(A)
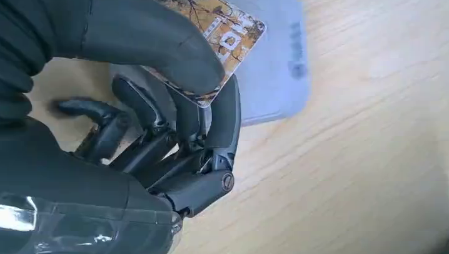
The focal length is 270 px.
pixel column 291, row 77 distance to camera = 21.8 cm.
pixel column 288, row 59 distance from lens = 21.4 cm.
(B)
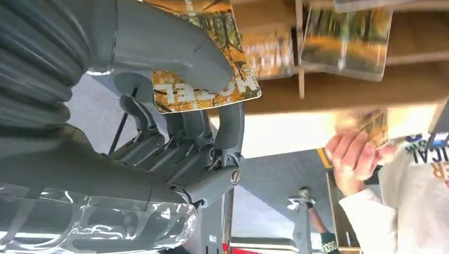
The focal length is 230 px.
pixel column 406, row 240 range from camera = 59.5 cm.
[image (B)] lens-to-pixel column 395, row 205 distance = 69.1 cm.
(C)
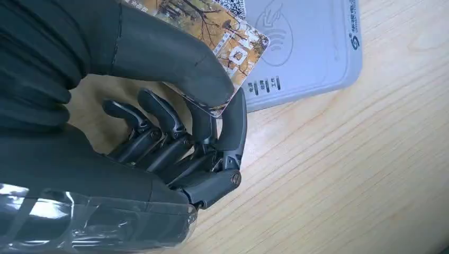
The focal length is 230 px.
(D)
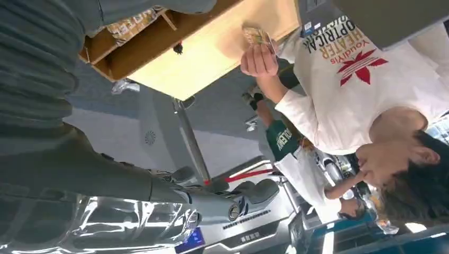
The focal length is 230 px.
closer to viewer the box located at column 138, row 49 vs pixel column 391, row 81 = The box located at column 138, row 49.
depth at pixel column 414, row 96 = 65.1 cm.
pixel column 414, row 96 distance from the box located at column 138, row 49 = 75.2 cm.
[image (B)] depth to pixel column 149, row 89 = 152.5 cm.
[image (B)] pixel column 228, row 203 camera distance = 178.7 cm.
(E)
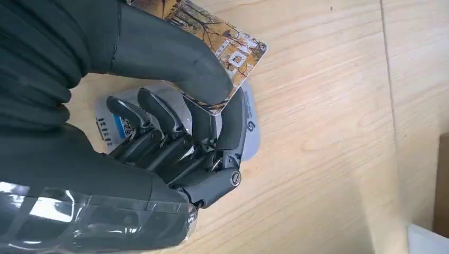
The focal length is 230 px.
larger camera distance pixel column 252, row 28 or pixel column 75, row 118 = Pixel column 252, row 28.
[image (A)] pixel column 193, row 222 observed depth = 21.5 cm.
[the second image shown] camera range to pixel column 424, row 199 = 61.9 cm.
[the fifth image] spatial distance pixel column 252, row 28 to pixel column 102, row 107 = 15.9 cm.
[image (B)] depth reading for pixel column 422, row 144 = 68.6 cm.
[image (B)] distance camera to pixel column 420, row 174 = 65.8 cm.
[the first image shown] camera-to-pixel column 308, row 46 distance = 21.8 cm.
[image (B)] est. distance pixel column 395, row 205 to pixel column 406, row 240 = 12.0 cm.
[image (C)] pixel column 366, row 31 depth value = 18.9 cm.
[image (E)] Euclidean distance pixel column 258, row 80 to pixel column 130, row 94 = 12.7 cm.
